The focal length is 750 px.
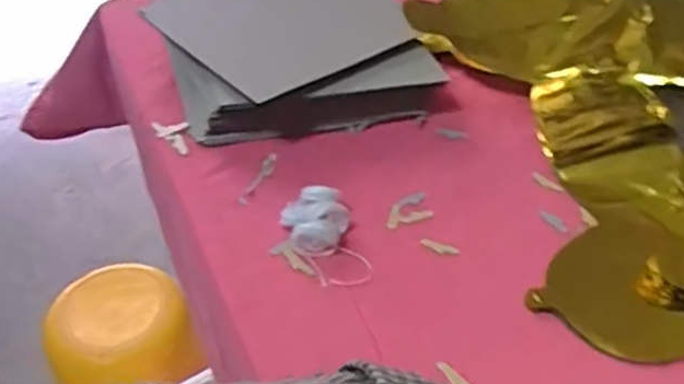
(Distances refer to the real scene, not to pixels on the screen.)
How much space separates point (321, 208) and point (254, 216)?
0.055 m

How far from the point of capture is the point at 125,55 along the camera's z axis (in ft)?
2.263

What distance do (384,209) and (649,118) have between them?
0.225 meters

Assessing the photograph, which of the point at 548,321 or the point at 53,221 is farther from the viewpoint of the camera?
the point at 53,221

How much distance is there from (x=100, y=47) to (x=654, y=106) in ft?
1.716

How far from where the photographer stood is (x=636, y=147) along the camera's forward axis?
1.912 feet

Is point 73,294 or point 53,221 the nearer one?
point 73,294

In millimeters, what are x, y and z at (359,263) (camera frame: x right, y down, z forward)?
(12, 50, 523)

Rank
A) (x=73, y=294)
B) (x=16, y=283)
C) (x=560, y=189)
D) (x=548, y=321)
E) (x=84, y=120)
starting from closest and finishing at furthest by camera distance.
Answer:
(x=548, y=321) < (x=560, y=189) < (x=84, y=120) < (x=73, y=294) < (x=16, y=283)

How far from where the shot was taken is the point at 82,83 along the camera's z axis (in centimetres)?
82.1

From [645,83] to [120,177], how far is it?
4.291 feet

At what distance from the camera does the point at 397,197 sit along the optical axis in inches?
22.41

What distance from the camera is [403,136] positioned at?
0.621 metres

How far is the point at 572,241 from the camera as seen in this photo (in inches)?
21.47

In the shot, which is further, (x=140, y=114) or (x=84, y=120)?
(x=84, y=120)

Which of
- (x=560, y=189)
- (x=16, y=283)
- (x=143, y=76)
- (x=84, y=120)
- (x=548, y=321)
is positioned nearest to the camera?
(x=548, y=321)

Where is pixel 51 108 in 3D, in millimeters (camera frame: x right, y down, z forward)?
(-329, -94, 848)

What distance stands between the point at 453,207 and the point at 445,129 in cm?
9.1

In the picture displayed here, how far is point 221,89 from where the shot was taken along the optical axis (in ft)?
1.889

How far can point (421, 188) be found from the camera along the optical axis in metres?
0.580

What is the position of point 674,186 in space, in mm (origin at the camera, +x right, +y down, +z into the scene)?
(250, -4, 565)

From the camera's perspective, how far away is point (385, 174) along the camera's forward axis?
1.920ft

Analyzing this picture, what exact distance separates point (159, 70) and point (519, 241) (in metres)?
0.346
